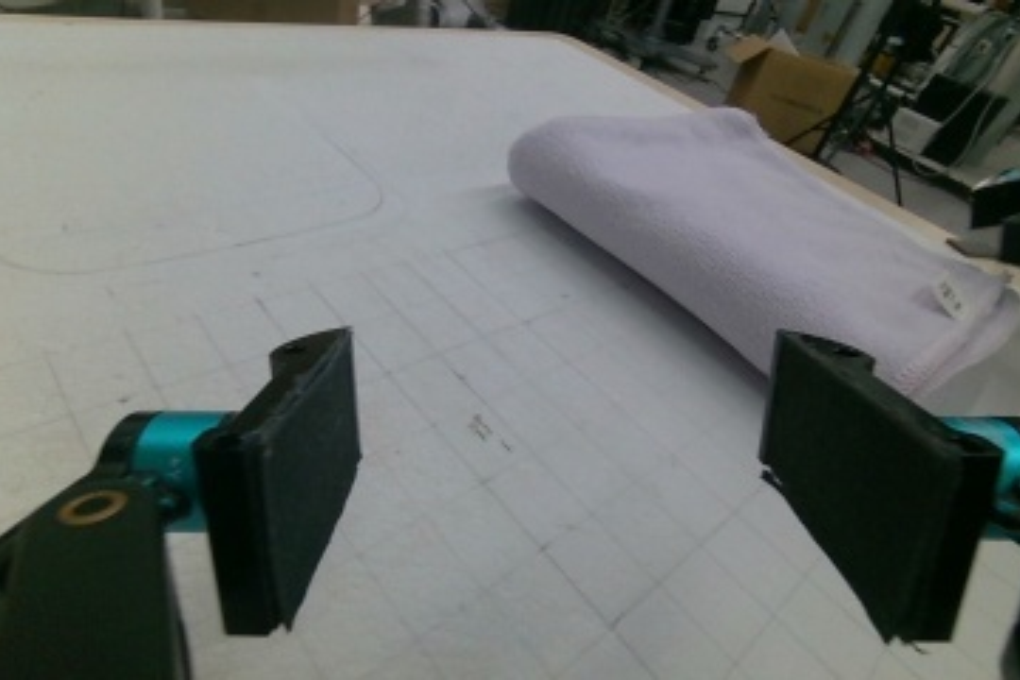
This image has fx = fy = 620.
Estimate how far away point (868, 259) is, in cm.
26.9
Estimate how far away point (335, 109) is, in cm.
33.1
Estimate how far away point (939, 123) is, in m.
2.711
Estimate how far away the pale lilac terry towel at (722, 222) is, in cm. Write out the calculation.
Real size ≈ 18.3 cm
Edge pixels: (561, 119), (955, 370)
Apparent size = √((955 − 561)² + (370 − 119)²) = 467 px
Depth = focal length × real size ÷ apparent size = 620 × 18.3 ÷ 467 = 24.3 cm
